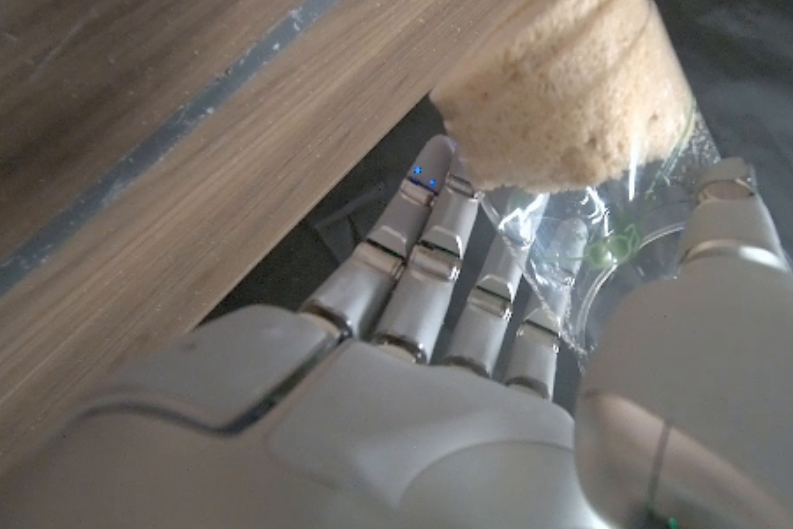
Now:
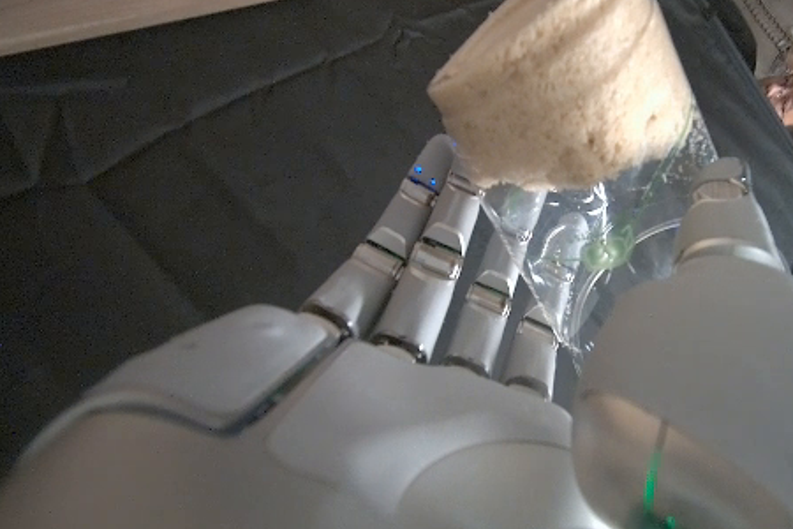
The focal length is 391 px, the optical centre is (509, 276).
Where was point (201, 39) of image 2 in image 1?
[421, 124]
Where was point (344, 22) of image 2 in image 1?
hidden
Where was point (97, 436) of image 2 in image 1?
on the gripper
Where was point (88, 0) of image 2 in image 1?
[366, 140]
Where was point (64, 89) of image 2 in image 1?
[353, 207]
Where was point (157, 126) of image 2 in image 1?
hidden
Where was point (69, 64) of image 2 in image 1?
[351, 185]
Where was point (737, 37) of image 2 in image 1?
out of view
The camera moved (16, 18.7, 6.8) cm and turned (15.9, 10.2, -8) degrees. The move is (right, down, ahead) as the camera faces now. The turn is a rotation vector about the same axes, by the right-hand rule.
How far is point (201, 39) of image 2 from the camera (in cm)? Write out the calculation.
Match in image 1: (421, 124)
Lens distortion: small, but non-square pixels can throw off triangulation
Depth ≈ 44.1 cm
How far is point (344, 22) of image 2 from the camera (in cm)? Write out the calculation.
Match in image 1: hidden, so can't triangulate
Depth ≈ 52.4 cm
